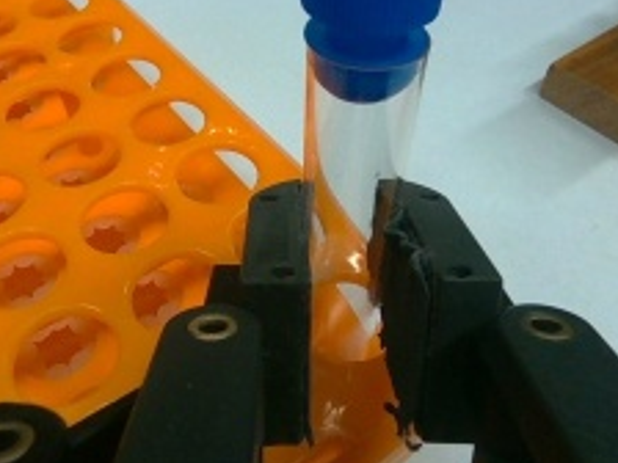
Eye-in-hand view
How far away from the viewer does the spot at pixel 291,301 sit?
about 75 millimetres

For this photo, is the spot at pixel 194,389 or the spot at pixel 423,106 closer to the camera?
the spot at pixel 194,389

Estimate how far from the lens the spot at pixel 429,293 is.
about 77 millimetres

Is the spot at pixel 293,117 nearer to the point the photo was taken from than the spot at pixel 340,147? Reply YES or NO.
NO

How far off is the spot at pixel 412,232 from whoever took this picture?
about 86 millimetres

